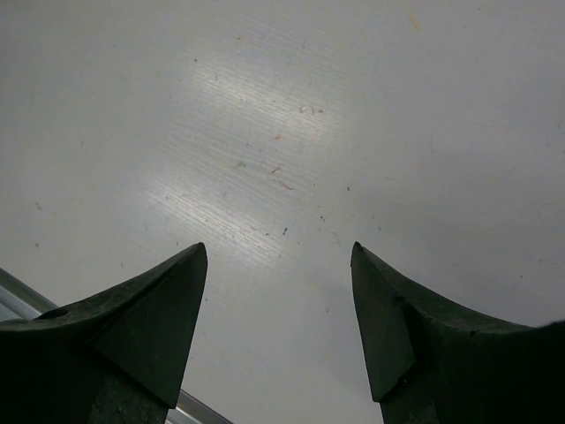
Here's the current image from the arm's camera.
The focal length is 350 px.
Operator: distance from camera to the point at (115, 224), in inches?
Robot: It's about 13.2 in away.
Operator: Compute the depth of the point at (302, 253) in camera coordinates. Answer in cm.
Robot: It's 29.2 cm away.
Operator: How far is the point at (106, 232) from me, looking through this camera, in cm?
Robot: I'd say 33.7 cm.
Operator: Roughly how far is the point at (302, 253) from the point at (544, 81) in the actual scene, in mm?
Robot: Somewhere around 219 mm.
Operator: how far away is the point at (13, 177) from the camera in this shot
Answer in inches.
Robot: Maybe 14.3 in.
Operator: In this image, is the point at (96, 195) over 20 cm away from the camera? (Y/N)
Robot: Y
